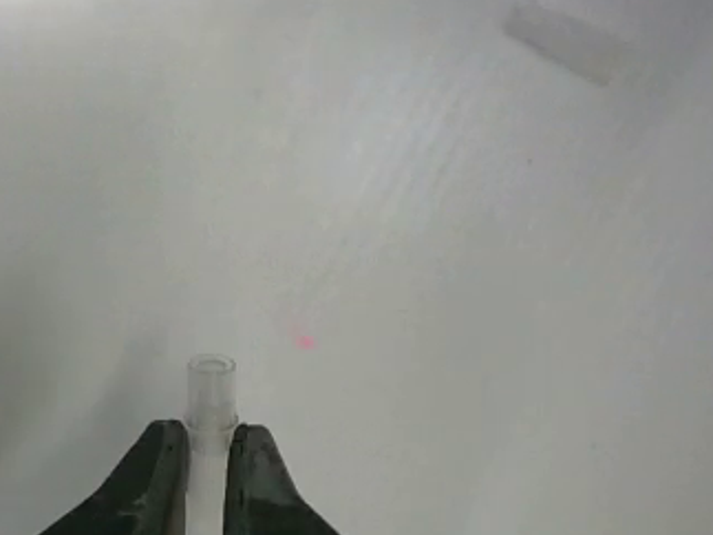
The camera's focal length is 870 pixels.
Which is nearer in depth, the spot at (685, 277) or the spot at (239, 54)? The spot at (239, 54)
What is the depth value of the spot at (625, 78)? A rough figure will do. Say it as you would aloud. Two hundred fifty-one millimetres
Is the spot at (413, 40) farther from the camera than the spot at (29, 87), or is it the other way around? The spot at (413, 40)
Need depth of the spot at (544, 268) from the camera. A rough figure will do. Say it as you would aloud. Two hundred fifty-two millimetres
Could you estimate how far the spot at (544, 273) is from the camera? A rough figure will do. Say it as you would aloud. Two hundred fifty-three millimetres
